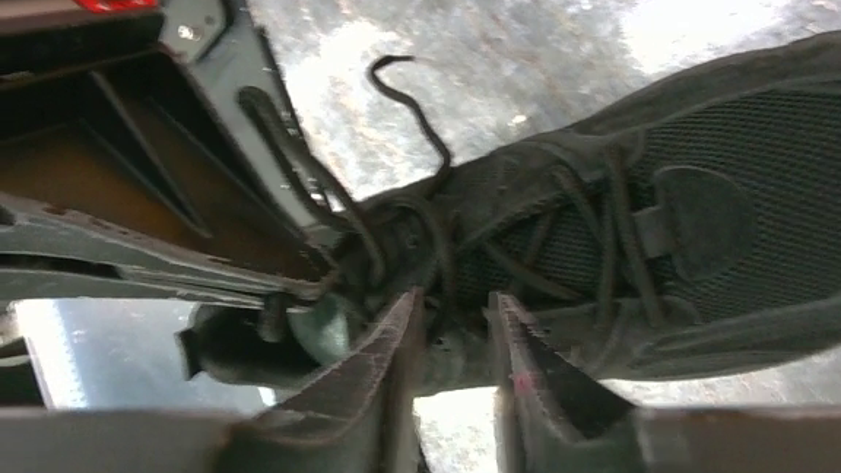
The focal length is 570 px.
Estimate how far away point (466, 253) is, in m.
0.160
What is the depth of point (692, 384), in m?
0.225
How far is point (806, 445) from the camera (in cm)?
3.3
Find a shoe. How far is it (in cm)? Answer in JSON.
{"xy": [732, 222], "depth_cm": 13.9}
